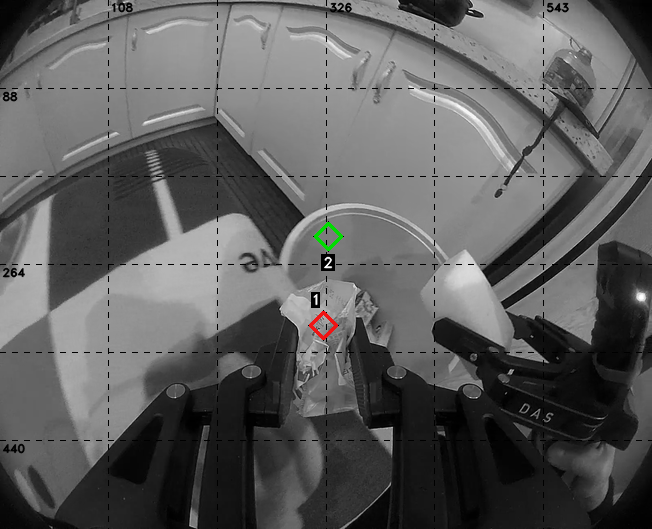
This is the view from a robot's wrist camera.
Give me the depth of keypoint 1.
It's roughly 10.8 cm from the lens.

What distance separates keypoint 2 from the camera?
37.1 cm, roughly.

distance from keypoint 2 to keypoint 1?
27.2 cm or so.

